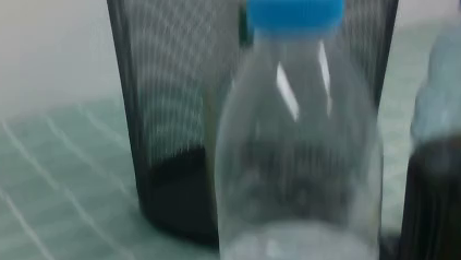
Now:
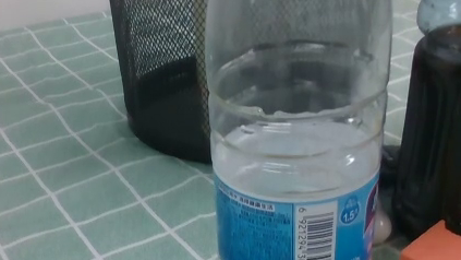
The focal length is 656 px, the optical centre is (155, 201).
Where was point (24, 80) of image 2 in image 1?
[41, 165]
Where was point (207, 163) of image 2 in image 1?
[216, 251]
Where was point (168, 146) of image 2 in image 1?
[177, 232]
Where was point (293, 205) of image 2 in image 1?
out of view
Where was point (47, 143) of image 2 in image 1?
[62, 226]
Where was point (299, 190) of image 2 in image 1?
out of view
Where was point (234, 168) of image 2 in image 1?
out of view
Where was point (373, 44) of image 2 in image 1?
[366, 168]
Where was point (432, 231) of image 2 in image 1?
out of view
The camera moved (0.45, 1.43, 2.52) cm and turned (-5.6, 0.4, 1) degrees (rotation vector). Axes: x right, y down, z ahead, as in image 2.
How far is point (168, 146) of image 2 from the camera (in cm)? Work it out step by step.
In image 1: (177, 232)
Lens distortion: small
Corrected for the turn = (177, 232) rotated by (5.6, -0.4, -1) degrees = (172, 167)
Parallax in y = 167 - 146 = 21 px
Pixels from centre = 167 - 201 = -34 px
Depth = (focal length · move down - pixels from centre · move ahead) / parallax = (656 · 1.43 - (-34) · 2.52) / 21 = (938.08 - (-85.68)) / 21 = 1023.76 / 21 = 48.8 cm
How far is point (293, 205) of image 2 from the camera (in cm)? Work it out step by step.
In image 1: out of view, so can't triangulate
Depth by eye ≈ 23.6 cm
